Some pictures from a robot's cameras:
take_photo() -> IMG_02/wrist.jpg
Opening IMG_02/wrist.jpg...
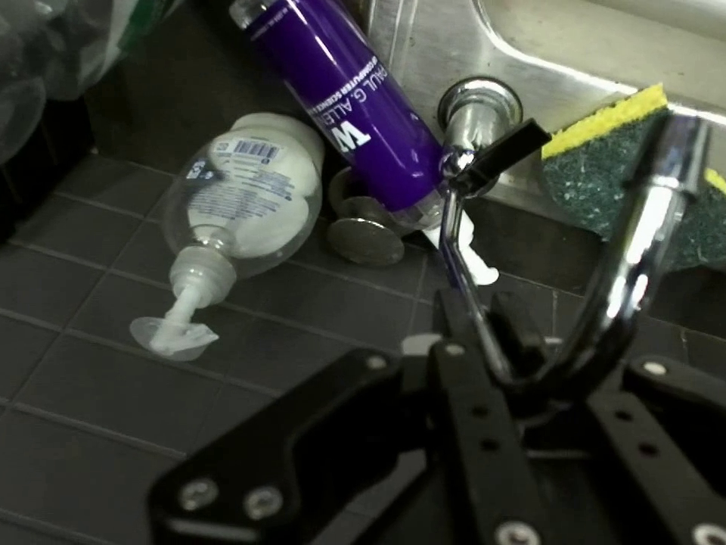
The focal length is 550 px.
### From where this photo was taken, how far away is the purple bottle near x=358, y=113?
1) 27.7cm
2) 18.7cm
1

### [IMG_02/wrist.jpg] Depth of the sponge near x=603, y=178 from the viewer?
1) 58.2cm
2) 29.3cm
2

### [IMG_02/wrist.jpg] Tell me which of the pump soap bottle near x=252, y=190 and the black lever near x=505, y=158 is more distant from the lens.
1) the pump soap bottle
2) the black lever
1

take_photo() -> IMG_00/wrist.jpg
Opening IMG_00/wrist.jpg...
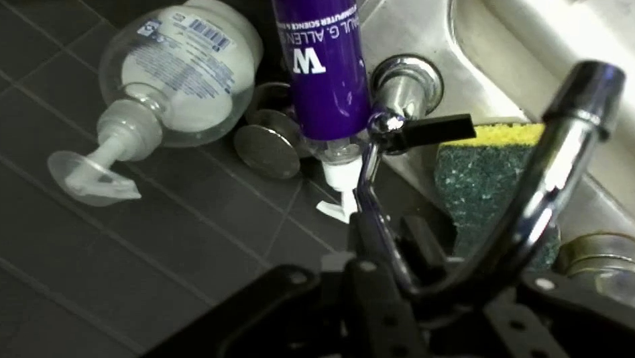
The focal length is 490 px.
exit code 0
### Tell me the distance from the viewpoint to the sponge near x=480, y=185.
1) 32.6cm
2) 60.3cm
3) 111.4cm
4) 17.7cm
1

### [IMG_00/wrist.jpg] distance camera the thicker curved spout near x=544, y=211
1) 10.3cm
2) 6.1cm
1

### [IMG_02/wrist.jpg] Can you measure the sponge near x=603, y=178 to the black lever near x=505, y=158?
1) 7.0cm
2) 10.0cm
1

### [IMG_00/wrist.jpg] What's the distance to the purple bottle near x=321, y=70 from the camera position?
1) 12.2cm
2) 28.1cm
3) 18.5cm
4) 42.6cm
2

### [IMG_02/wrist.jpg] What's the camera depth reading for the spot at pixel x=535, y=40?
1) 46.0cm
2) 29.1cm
2

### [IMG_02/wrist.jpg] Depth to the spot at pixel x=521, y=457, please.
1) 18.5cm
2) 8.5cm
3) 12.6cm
2

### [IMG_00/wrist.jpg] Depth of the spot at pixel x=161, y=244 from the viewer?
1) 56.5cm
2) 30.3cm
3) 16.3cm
2

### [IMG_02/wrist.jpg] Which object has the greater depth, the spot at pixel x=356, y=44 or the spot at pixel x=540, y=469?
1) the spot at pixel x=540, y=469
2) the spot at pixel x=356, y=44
2

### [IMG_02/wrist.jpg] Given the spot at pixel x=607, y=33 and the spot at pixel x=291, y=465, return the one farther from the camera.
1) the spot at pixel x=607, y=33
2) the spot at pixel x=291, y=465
1

